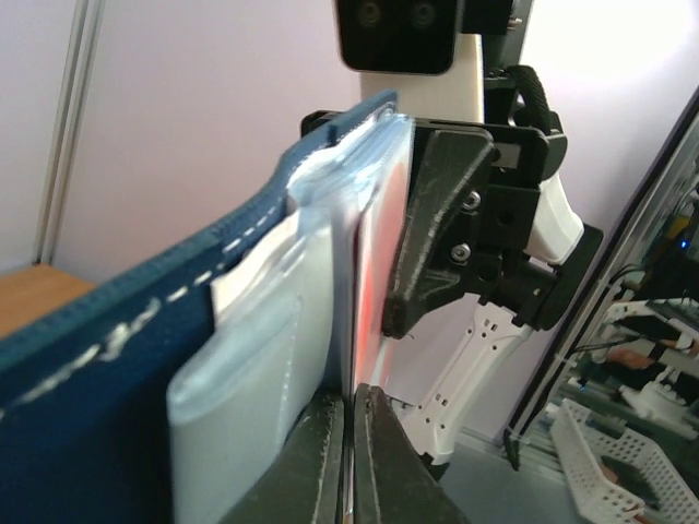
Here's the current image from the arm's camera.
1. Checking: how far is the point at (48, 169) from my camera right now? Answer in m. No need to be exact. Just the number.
0.80
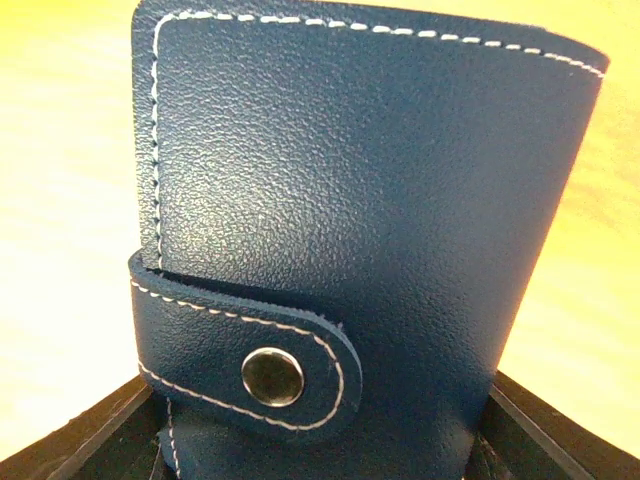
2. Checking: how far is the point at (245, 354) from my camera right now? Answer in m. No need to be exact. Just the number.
0.06
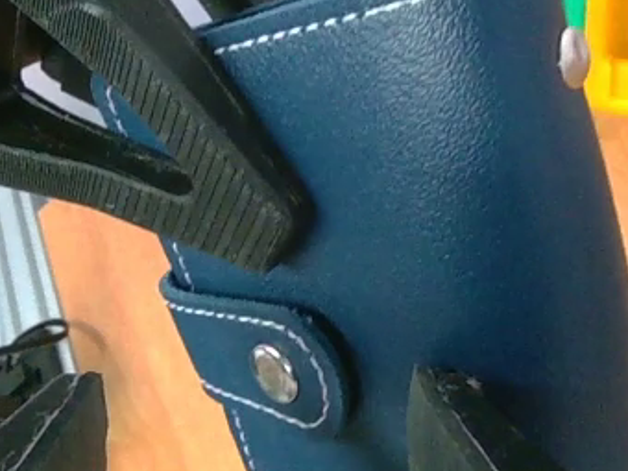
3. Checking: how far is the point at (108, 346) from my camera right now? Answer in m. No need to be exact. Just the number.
0.54
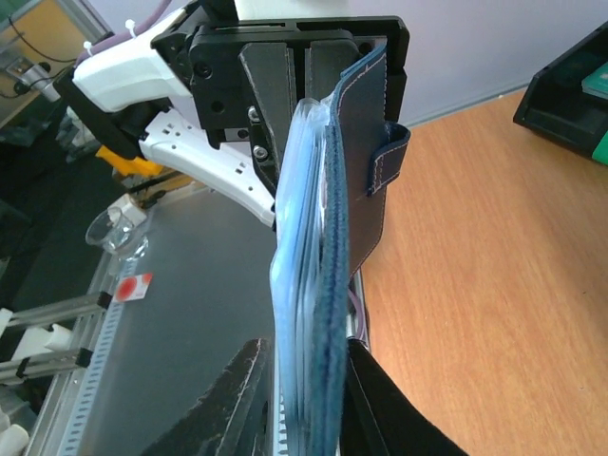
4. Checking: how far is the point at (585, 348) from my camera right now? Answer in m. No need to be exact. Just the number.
0.37
